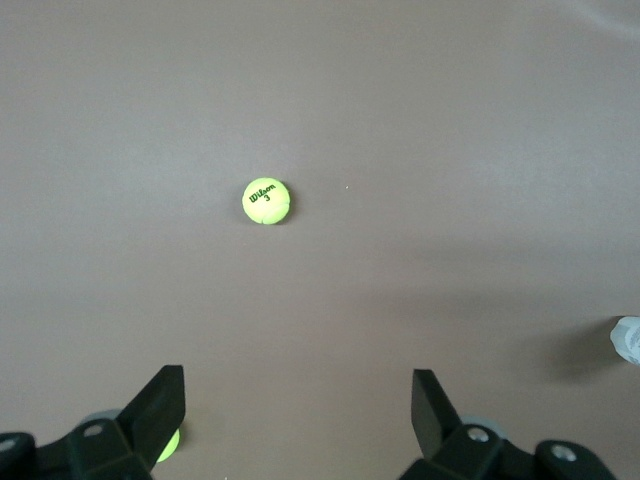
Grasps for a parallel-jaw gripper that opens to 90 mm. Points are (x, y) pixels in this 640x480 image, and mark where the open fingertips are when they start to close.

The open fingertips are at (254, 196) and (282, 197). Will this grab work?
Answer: No

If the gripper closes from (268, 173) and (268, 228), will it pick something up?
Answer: Yes

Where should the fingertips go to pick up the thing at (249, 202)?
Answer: [[267, 229], [269, 171]]

